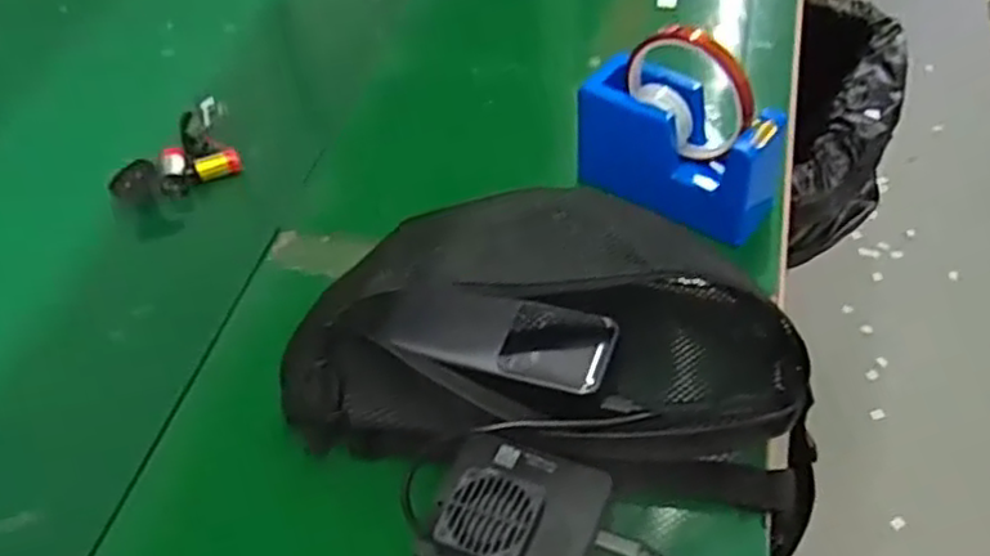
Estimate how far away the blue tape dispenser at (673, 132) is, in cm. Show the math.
Endpoints: (695, 27), (696, 232)
Physical size ≈ 13.2 cm
Apparent size = √((696 − 695)² + (232 − 27)²) = 205 px
Focal length ≈ 840 px
Distance from the camera = focal length × physical size / apparent size = 840 × 13.2 / 205 = 54.1 cm
